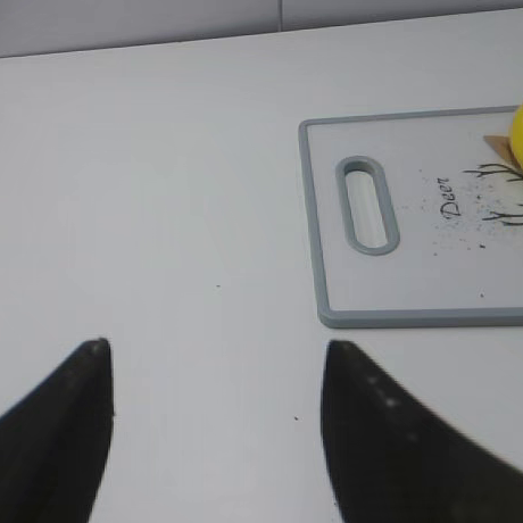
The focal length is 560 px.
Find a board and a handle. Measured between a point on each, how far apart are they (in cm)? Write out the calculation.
Board: pixel (447, 258), depth: about 41.6 cm
Handle: pixel (360, 164), depth: about 49.3 cm
Gap across the image: about 9.0 cm
Depth gap = 49.3 - 41.6 = 7.7 cm
Straight-line distance = sqrt(gap across the image^2 + depth gap^2) = sqrt(9.0^2 + 7.7^2) = 11.8 cm
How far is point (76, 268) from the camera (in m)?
0.458
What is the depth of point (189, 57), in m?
0.647
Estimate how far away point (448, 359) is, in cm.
37.0
